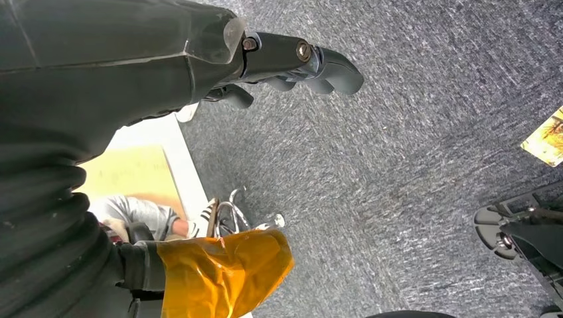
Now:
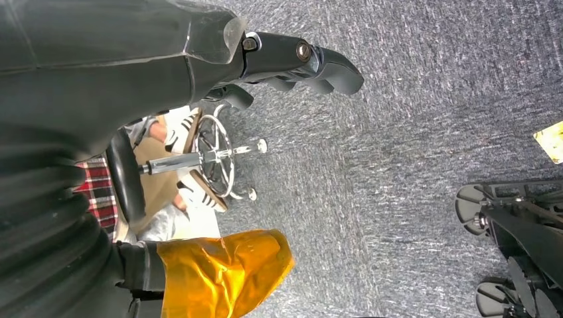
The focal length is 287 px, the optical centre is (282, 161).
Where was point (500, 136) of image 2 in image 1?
[492, 154]
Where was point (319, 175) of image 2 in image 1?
[339, 236]
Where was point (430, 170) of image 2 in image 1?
[441, 203]
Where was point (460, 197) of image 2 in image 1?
[478, 223]
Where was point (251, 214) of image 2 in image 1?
[283, 295]
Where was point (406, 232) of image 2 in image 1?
[441, 275]
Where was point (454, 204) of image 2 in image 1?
[476, 232]
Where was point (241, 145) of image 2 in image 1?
[259, 224]
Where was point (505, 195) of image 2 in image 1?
[521, 209]
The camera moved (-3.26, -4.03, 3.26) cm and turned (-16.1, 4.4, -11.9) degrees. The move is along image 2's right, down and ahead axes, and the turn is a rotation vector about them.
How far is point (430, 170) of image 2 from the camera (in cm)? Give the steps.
Match in image 1: (441, 203)
Lens distortion: small
With the camera's turn undone = (441, 203) rotated by (16.1, -4.4, 11.9) degrees = (408, 150)
Parallax in x = 408 - 430 = -22 px
Pixels from centre = 408 - 282 = 126 px
Depth = (focal length · move right - pixels from centre · move ahead) / parallax = (287 · (-3.26) - 126 · 3.26) / (-22) = (-935.62 - 410.76) / (-22) = -1346.38 / (-22) = 61.2 cm
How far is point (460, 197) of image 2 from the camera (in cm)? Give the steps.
Match in image 1: (478, 223)
Lens distortion: small
With the camera's turn undone = (478, 223) rotated by (16.1, -4.4, 11.9) degrees = (434, 175)
Parallax in x = 434 - 460 = -26 px
Pixels from centre = 434 - 282 = 152 px
Depth = (focal length · move right - pixels from centre · move ahead) / parallax = (287 · (-3.26) - 152 · 3.26) / (-26) = (-935.62 - 495.52) / (-26) = -1431.14 / (-26) = 55.0 cm
